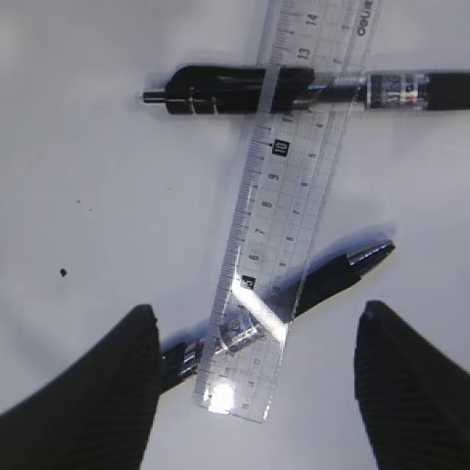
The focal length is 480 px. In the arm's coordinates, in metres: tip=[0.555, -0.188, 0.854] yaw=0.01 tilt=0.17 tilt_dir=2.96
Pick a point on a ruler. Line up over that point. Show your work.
Ruler: at (322, 36)
Going straight down, the gripper lands at: (274, 236)
Error right in the image ≈ 0.013 m
Error up in the image ≈ 0.064 m
Image right, in the arm's axes = (cos(yaw), sin(yaw)) = (cos(0.01), sin(0.01)) = (1.000, 0.010)
Image up, in the arm's axes = (-sin(yaw), cos(yaw)) = (-0.010, 1.000)
Move = error right · image right + error up · image up = 0.013 · (1.000, 0.010) + 0.064 · (-0.010, 1.000) = (0.012, 0.064) m
New position = tip + move = (0.555, -0.188) + (0.012, 0.064) = (0.567, -0.124) m
Length of the move = √(0.012² + 0.064²) = 0.065 m
Lined up already (within 0.02 m)? 0.065 ≥ 0.02, so no
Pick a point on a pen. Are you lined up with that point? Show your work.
Pen: at (345, 269)
Going straight down, the gripper lands at: (274, 236)
Error right in the image ≈ 0.026 m
Error up in the image ≈ -0.012 m
Image right, in the arm's axes = (cos(yaw), sin(yaw)) = (cos(0.01), sin(0.01)) = (1.000, 0.010)
Image up, in the arm's axes = (-sin(yaw), cos(yaw)) = (-0.010, 1.000)
Move = error right · image right + error up · image up = 0.026 · (1.000, 0.010) + (-0.012) · (-0.010, 1.000) = (0.026, -0.012) m
New position = tip + move = (0.555, -0.188) + (0.026, -0.012) = (0.581, -0.200) m
Length of the move = √(0.026² + (-0.012)²) = 0.029 m
Lined up (within 0.02 m)? 0.029 ≥ 0.02, so no
